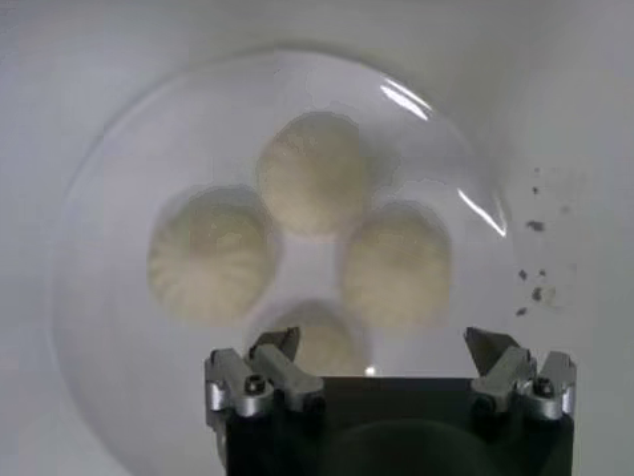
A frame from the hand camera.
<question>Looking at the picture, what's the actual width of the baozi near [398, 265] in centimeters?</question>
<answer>7.7</answer>
